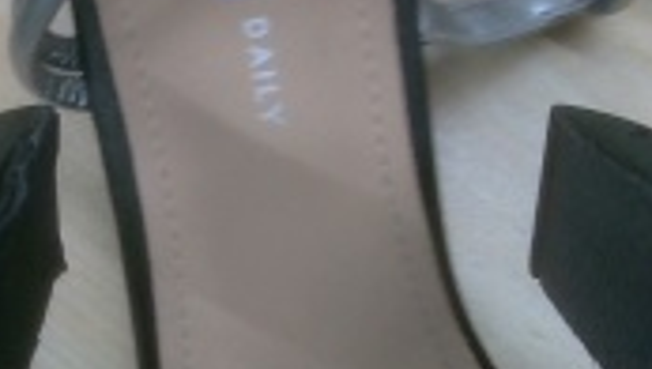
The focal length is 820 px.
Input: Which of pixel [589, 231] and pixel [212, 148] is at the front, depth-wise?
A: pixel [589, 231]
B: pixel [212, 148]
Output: A
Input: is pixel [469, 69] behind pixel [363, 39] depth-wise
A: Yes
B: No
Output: A
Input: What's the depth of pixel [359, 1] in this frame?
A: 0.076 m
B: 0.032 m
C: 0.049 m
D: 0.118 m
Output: D
